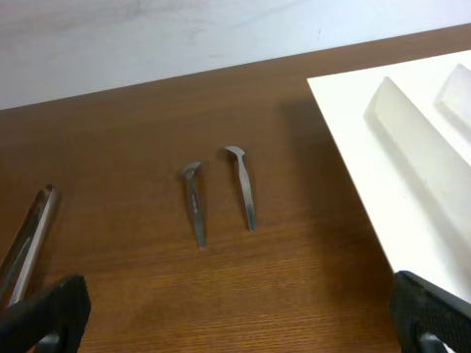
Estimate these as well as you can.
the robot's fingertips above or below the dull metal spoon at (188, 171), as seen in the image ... below
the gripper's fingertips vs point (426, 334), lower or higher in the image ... higher
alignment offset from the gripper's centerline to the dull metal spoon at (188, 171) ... 6.2 cm left, 8.6 cm down
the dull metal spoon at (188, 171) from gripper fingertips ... 28.9 cm
